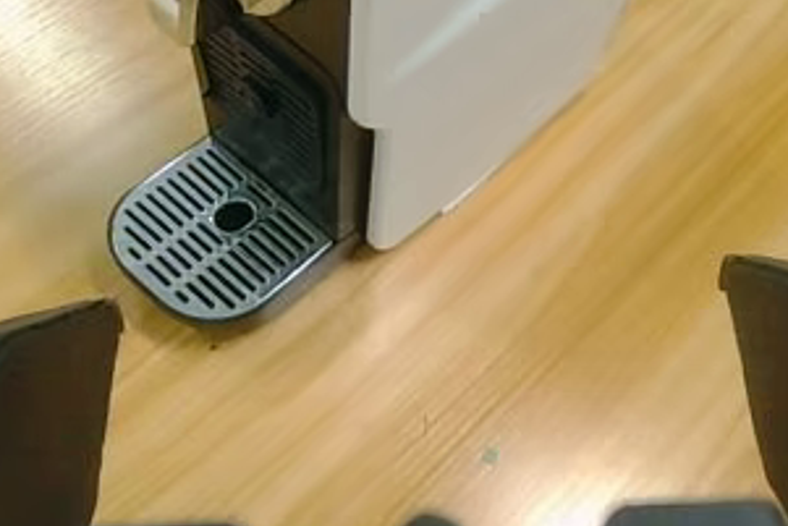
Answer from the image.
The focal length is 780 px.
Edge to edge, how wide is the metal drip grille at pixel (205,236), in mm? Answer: I'd say 81 mm.
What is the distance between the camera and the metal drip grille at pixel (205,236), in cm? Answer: 34.6 cm or so.
